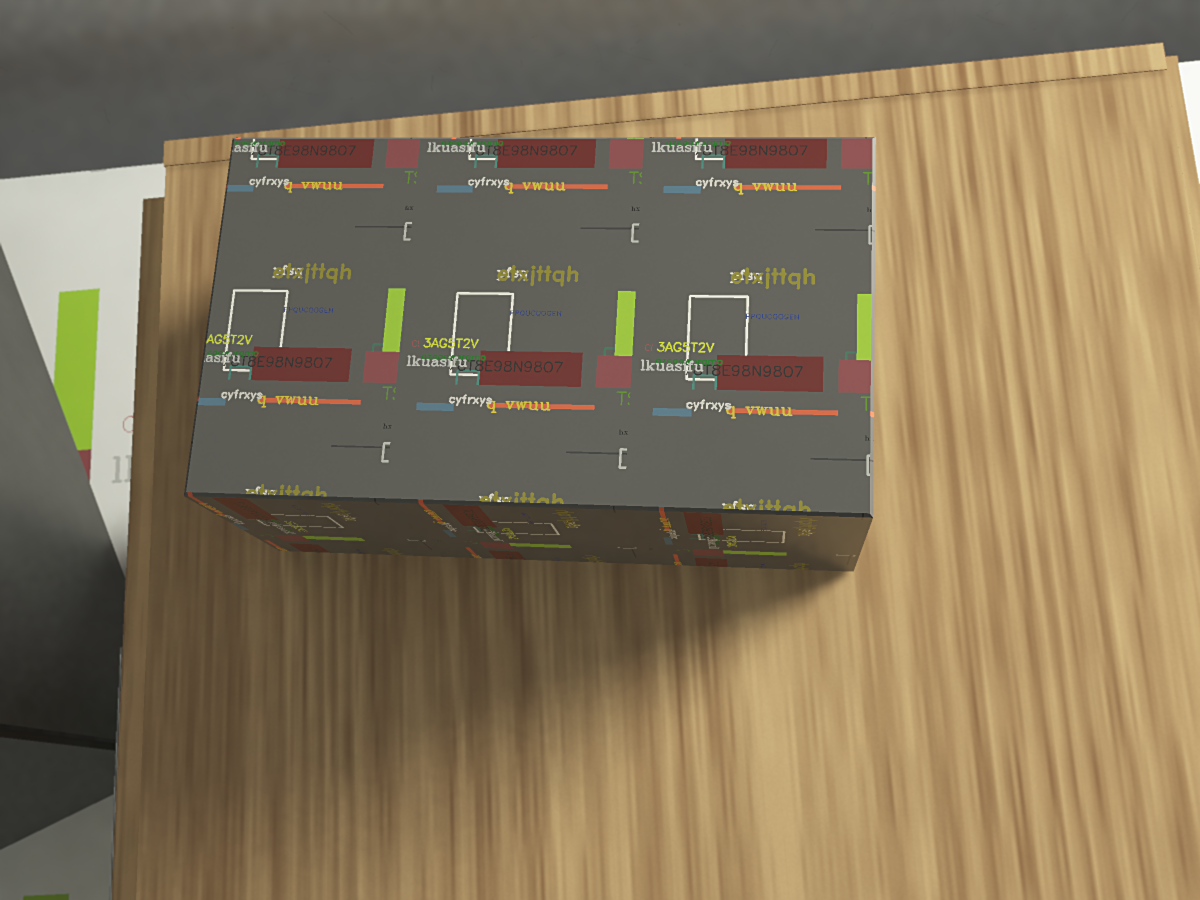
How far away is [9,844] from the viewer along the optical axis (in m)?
0.718

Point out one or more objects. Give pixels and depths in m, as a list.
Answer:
- box (545, 349): 0.320 m

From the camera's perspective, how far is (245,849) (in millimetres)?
366

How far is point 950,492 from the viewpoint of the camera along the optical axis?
37.0 cm

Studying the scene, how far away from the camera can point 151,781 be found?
1.225 feet

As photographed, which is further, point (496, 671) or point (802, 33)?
point (802, 33)

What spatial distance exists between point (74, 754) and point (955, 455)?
430 millimetres

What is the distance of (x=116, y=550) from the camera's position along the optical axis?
75.6 centimetres

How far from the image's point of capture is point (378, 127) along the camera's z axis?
417 mm

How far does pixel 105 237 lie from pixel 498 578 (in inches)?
20.69

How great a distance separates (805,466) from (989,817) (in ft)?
0.362

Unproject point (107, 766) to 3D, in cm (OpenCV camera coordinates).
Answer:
(-23.4, 15.1, 66.3)

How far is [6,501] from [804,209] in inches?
18.36

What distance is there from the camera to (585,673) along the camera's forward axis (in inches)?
14.49

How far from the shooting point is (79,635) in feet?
2.153

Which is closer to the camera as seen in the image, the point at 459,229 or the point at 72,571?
the point at 459,229

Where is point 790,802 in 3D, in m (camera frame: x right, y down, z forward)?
(0.048, 0.090, 0.354)
